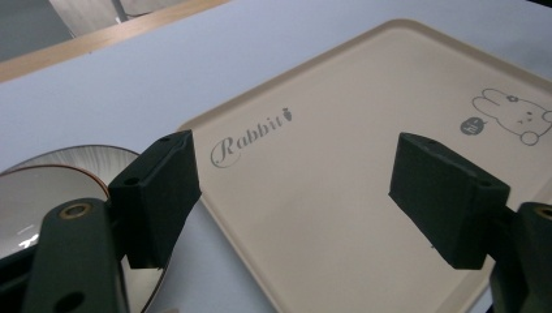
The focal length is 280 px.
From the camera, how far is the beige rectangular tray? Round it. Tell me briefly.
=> Maybe 26 cm.
